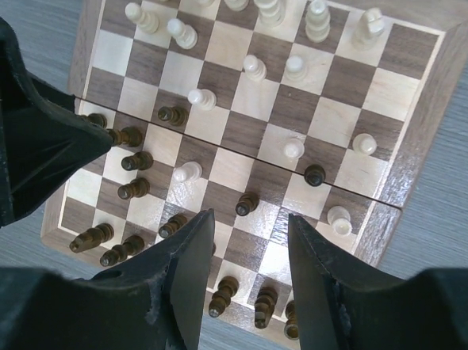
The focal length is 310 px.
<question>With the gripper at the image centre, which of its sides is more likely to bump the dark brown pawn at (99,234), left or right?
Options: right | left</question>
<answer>left</answer>
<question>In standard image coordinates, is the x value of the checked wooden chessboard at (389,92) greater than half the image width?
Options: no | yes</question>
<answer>yes</answer>
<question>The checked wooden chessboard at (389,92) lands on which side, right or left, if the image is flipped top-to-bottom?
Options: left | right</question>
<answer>right</answer>
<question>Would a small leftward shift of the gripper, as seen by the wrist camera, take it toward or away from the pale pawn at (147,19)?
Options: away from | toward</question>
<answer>toward</answer>
